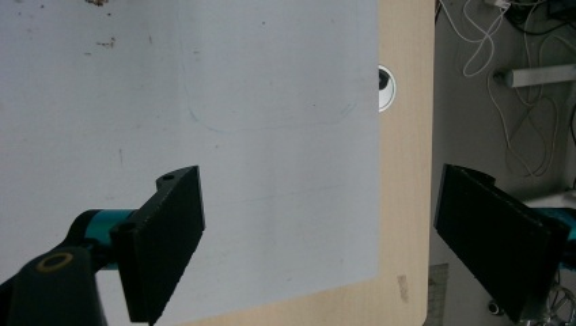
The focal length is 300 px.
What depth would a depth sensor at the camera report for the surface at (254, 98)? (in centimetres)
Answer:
29.6
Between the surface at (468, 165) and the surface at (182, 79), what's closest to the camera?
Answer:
surface at (182, 79)
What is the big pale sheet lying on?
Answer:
It's lying on a light wood-coloured tabletop.
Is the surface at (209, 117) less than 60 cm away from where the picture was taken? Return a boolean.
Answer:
True
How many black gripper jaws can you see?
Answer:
There are two black gripper jaws.
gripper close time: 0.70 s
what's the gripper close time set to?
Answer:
0.70 s
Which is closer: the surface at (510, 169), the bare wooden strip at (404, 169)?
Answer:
bare wooden strip at (404, 169)
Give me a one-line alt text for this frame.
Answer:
Wrist-camera view of an open two-jaw gripper over a table with a pale sheet, with cables on the floor at the right.
